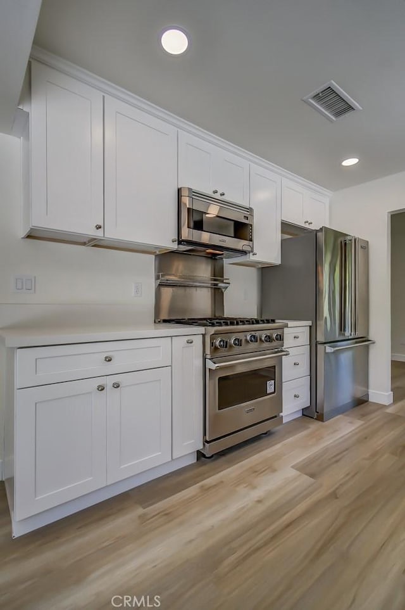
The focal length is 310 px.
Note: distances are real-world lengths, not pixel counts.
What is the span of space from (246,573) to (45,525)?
39.4 inches

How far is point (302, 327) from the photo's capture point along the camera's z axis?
3.00 meters

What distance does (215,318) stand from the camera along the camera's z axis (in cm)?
281

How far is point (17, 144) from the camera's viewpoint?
196 cm

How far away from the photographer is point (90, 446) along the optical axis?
5.26ft

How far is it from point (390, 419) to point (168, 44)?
3.46 m

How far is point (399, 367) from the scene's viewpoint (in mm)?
5449

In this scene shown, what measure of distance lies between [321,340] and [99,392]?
2.15m

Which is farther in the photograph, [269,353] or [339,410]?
[339,410]

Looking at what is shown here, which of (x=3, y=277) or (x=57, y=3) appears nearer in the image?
(x=57, y=3)

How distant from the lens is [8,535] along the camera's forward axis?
146 cm

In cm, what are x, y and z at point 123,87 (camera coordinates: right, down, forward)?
(-51, -139, 198)

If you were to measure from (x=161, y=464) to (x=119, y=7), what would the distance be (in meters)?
2.43

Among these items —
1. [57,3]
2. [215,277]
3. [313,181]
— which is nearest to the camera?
[57,3]

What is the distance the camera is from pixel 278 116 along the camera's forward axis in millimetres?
2283

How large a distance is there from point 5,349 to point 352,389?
320cm

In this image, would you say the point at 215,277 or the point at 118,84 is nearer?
the point at 118,84

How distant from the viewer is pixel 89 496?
168 cm

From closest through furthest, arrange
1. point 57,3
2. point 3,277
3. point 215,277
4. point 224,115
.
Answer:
1. point 57,3
2. point 3,277
3. point 224,115
4. point 215,277

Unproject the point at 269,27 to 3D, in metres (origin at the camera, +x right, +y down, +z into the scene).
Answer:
(0.33, -1.38, 1.55)

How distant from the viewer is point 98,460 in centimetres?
163

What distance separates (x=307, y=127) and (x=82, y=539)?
3006 mm

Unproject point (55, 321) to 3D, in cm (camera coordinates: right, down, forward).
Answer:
(-98, 11, 206)
